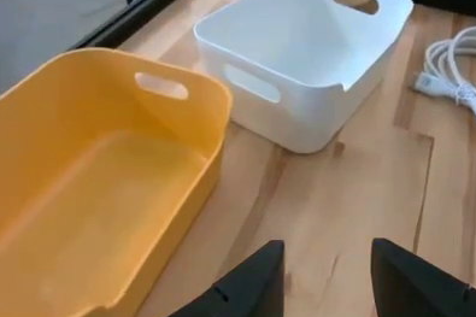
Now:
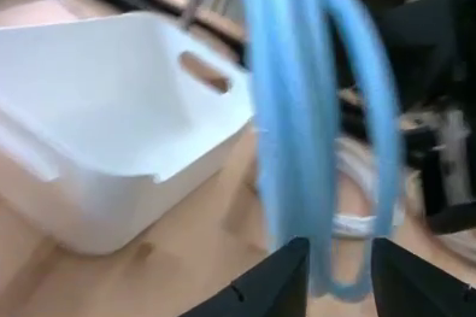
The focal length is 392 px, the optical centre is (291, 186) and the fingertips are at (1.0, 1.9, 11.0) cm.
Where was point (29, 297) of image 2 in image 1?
[276, 186]
